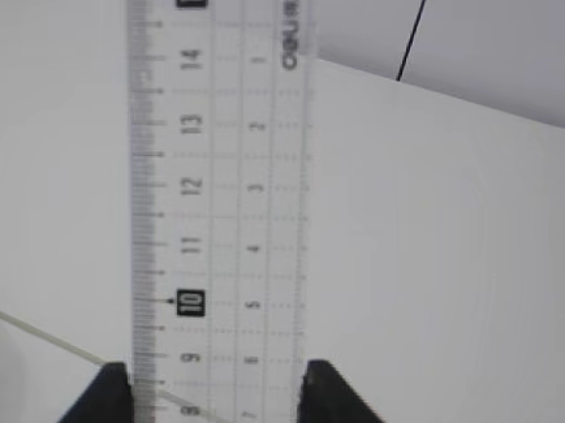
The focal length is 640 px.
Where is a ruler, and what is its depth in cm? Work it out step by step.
Location: (220, 26)
Edges: (133, 270), (303, 270)
Size in pixels = 303 − 133 = 170 px
True size ≈ 2.9 cm
Distance from the camera = focal length × true size ÷ size in pixels = 640 × 2.9 ÷ 170 = 10.9 cm
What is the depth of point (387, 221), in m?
0.496
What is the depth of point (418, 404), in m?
0.342
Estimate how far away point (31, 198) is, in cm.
45.6
